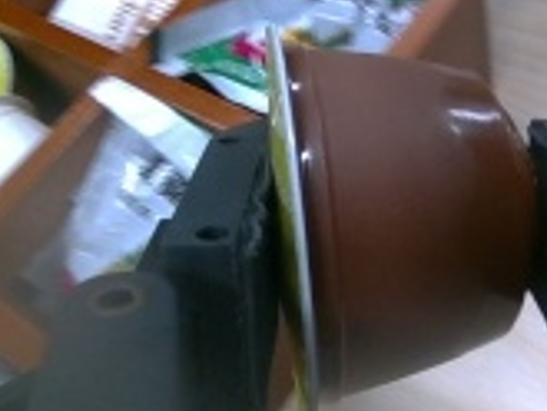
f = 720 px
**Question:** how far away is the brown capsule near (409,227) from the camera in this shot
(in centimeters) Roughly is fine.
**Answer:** 8cm

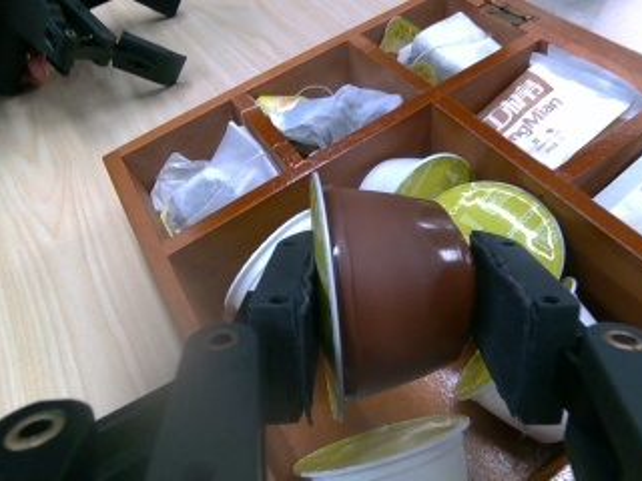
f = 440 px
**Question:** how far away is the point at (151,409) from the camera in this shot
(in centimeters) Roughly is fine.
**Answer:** 7cm

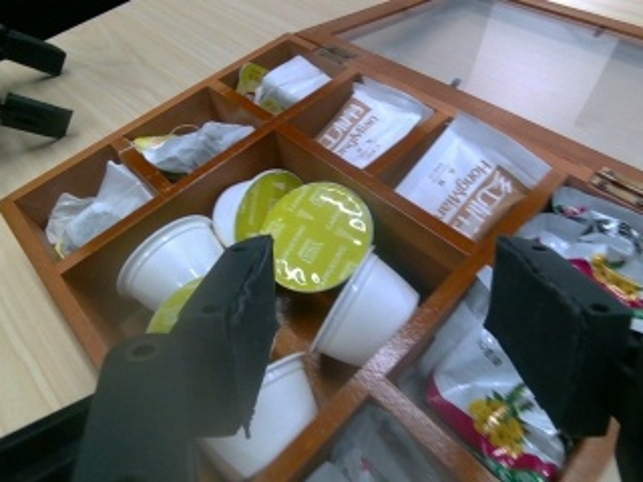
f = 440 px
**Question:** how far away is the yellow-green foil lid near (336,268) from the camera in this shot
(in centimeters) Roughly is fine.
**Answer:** 19cm

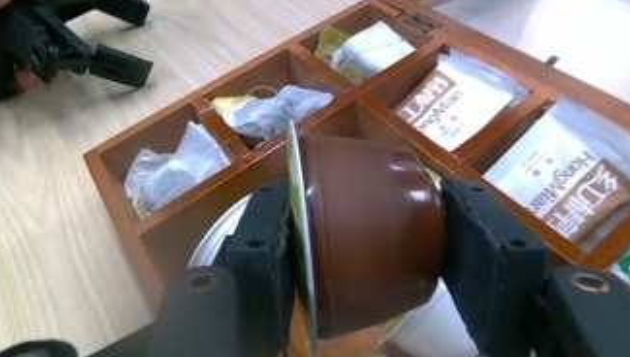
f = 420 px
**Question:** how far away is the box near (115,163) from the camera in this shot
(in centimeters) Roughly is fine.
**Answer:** 23cm

